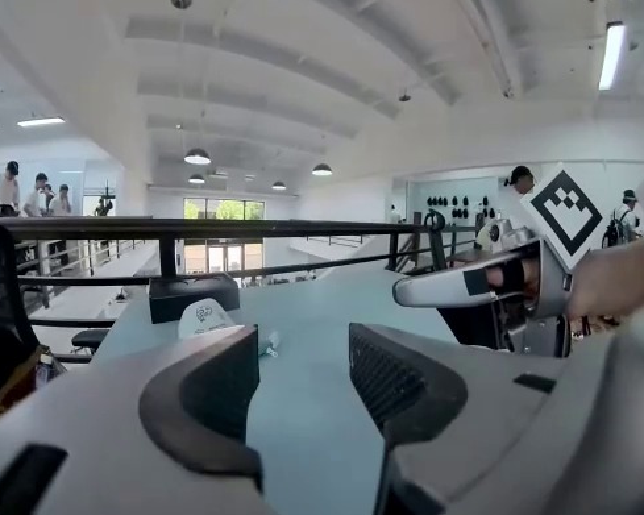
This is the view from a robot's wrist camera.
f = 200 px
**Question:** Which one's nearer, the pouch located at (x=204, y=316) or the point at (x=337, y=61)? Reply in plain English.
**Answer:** Between the point at (x=337, y=61) and the pouch located at (x=204, y=316), the nearer to the camera turns out to be the pouch located at (x=204, y=316).

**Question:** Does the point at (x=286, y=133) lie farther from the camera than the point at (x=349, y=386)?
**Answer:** yes

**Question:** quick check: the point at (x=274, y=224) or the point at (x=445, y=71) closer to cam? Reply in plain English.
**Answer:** Between the point at (x=274, y=224) and the point at (x=445, y=71), the lens is nearest to the point at (x=274, y=224).

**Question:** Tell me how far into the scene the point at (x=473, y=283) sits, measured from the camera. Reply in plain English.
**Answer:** The range from the camera to the point at (x=473, y=283) is 136 millimeters.

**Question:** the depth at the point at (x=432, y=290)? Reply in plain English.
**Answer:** As far as I can tell, the point at (x=432, y=290) is 157 millimeters from the camera.

